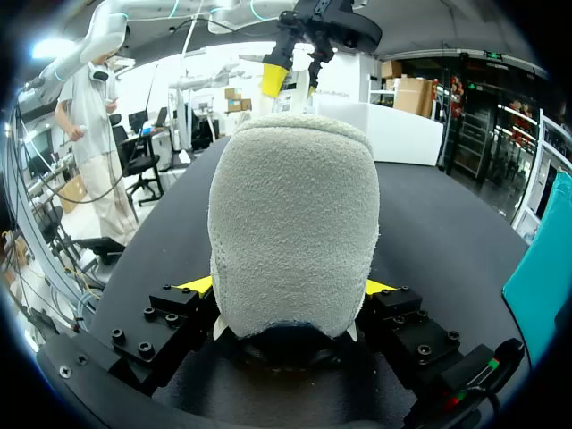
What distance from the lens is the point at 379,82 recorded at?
12.379 feet

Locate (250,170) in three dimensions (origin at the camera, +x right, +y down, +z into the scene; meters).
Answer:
(-0.011, -0.013, 0.058)

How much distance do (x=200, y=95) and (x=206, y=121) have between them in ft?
2.52

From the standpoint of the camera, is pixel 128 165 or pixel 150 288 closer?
pixel 150 288

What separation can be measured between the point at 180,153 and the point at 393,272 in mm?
2018

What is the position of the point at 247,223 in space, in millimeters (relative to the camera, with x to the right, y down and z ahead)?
(-13, 4, 60)

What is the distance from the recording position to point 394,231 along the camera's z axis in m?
0.19

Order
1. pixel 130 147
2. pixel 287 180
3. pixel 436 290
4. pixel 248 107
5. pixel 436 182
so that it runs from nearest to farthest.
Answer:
pixel 287 180
pixel 436 290
pixel 436 182
pixel 130 147
pixel 248 107

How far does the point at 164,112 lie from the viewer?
1585 millimetres

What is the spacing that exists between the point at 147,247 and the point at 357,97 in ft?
17.14

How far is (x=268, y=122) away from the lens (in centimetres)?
6.0

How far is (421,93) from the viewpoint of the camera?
2.06 meters

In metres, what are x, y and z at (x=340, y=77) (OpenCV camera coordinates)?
(1.350, -3.285, 3.693)

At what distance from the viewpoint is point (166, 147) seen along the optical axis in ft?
6.65

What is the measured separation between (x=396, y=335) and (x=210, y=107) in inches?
190.57

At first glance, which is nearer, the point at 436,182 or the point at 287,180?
the point at 287,180

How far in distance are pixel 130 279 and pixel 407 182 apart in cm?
45.4

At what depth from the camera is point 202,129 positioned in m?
3.67

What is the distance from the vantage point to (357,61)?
346.0 cm

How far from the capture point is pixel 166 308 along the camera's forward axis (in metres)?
0.06

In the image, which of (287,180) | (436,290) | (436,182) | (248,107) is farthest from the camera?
(248,107)

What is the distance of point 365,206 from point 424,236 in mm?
188

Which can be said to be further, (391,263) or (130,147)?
(130,147)
